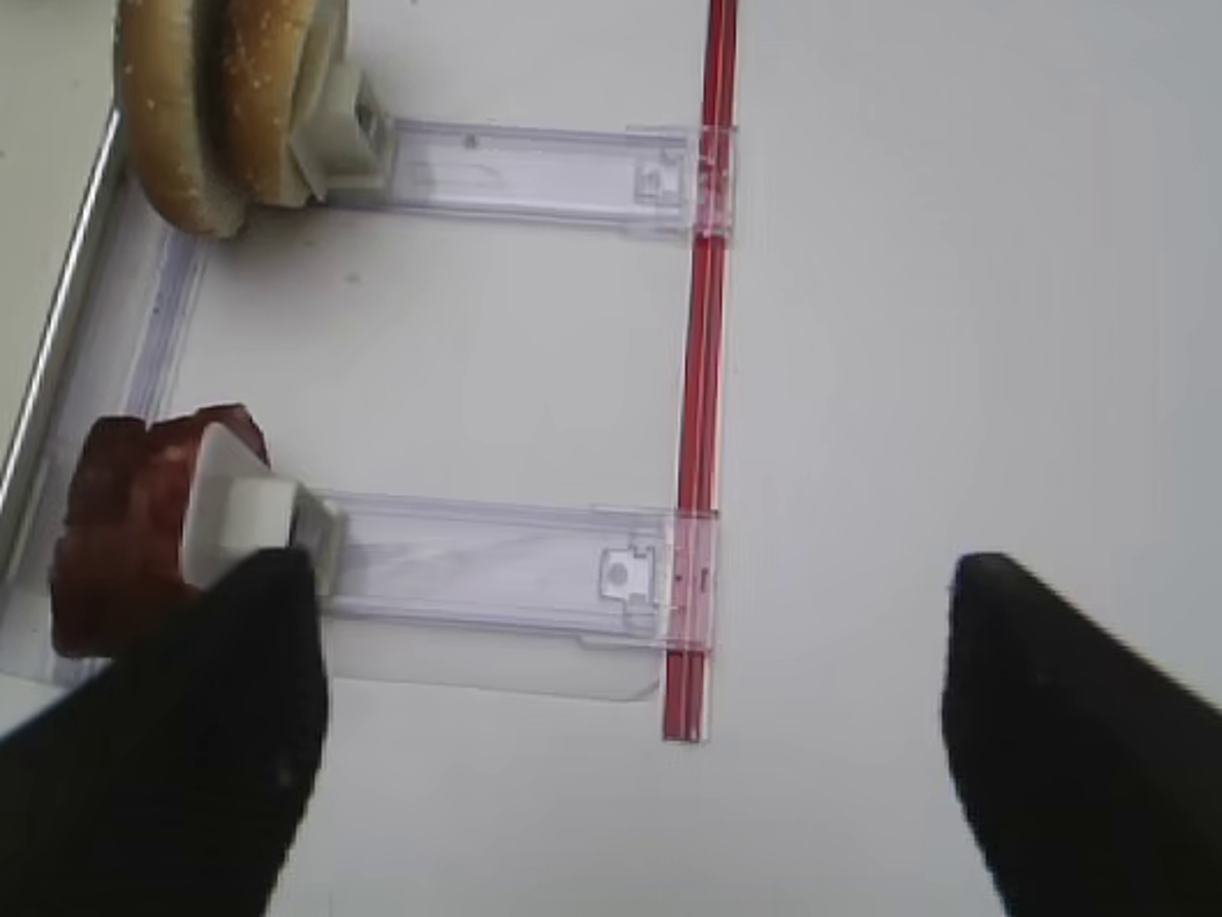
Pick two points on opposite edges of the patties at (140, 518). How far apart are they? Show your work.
Real size: about 6.2 cm
Edges: (70, 657), (193, 415)
Size in pixels = sqrt((193 - 70)^2 + (657 - 415)^2) = 271 px
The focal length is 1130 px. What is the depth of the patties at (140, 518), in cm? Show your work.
Distance = focal length * real size / size in pixels = 1130 * 6.2 / 271 = 25.9 cm
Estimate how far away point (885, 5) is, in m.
0.392
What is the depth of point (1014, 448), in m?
0.329
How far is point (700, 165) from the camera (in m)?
0.367
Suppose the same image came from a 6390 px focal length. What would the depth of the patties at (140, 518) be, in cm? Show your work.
Distance = focal length * real size / size in pixels = 6390 * 6.2 / 271 = 146.2 cm
